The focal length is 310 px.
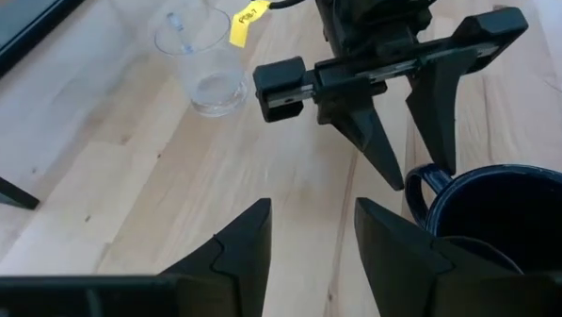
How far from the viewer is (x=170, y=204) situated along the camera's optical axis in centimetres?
28.0

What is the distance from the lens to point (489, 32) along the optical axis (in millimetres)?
191

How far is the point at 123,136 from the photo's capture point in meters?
0.334

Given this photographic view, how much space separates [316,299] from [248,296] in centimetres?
17.0

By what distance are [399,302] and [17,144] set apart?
428mm

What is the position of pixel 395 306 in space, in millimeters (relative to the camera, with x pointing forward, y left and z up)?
(75, -29, -37)

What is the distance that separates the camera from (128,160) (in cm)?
31.4

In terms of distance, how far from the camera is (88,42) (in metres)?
0.447

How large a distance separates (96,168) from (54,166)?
0.165ft

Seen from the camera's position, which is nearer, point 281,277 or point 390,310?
point 390,310

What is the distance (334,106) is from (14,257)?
30.2cm

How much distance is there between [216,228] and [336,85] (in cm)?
15.5

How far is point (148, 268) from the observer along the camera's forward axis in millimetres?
248

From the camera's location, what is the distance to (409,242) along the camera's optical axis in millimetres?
70

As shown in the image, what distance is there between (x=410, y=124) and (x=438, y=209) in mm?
165

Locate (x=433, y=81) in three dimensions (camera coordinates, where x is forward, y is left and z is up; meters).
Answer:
(0.197, -0.100, 0.050)

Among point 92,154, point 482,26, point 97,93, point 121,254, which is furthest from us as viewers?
point 97,93

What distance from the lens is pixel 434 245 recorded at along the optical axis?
0.068m

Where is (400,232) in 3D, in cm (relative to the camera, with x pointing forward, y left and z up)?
(7.6, -3.0, -1.9)

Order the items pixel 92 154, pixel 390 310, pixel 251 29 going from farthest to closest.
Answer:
1. pixel 251 29
2. pixel 92 154
3. pixel 390 310

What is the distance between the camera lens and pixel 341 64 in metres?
0.197

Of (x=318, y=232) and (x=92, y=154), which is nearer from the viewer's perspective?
(x=318, y=232)
